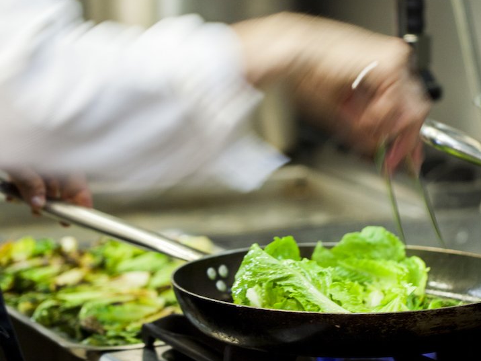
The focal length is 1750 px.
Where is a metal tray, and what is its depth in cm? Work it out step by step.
Pixel: (65, 341)
Edges: (9, 313), (142, 347)
Size in pixels = sqrt((142 - 9)^2 + (347 - 313)^2) = 137 px
Actual size ≈ 12.1 cm
Distance from the camera = focal length * actual size / size in pixels = 1750 * 12.1 / 137 = 154.6 cm
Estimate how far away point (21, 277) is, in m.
1.742
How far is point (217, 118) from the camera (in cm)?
134.0
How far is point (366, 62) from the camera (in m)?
1.319
